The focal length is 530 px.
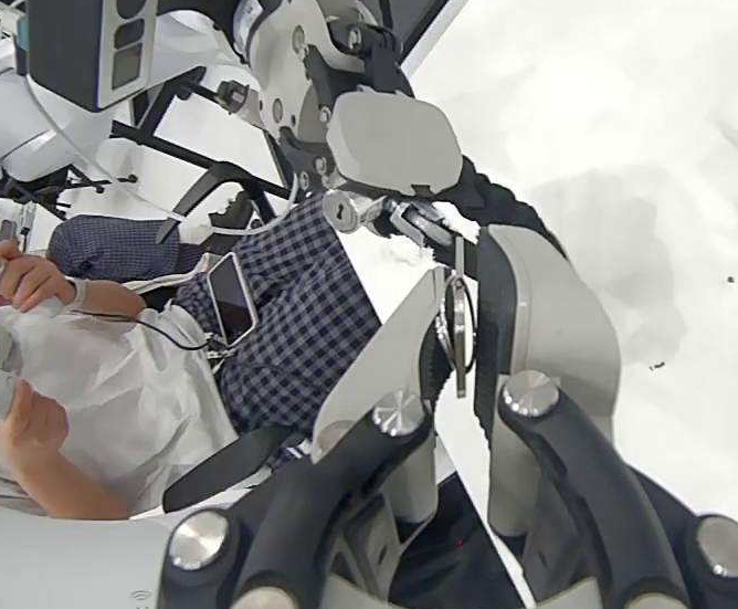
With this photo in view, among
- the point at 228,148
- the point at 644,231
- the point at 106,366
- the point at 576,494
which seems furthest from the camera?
the point at 228,148

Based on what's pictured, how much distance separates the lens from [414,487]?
87 millimetres

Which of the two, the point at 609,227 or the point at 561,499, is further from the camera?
the point at 609,227

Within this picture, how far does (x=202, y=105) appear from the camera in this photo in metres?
2.900

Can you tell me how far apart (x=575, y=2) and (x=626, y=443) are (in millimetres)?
435

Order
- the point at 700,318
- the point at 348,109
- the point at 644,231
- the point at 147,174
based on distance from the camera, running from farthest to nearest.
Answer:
1. the point at 147,174
2. the point at 644,231
3. the point at 700,318
4. the point at 348,109

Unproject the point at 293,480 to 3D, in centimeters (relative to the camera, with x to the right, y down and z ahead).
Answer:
(-1.1, 2.5, 8.1)

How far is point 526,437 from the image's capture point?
78mm

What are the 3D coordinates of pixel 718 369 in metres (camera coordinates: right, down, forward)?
(0.248, 0.049, 0.339)

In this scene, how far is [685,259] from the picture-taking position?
0.369 meters

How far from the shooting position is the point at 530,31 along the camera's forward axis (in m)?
0.527

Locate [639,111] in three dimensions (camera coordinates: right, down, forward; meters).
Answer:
(0.233, -0.172, 0.417)

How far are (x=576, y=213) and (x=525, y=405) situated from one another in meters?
0.414

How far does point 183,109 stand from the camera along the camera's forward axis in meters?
3.105

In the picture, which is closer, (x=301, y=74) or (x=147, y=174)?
(x=301, y=74)

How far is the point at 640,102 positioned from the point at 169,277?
1021 millimetres

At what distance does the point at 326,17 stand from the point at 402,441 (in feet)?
0.692

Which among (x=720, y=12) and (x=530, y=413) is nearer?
(x=530, y=413)

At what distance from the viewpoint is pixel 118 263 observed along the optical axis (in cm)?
161.7

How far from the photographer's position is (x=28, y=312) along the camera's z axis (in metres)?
0.866

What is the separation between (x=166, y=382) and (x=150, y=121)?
517 millimetres

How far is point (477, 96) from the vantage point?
1.874 feet

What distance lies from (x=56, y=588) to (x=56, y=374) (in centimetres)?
51.4
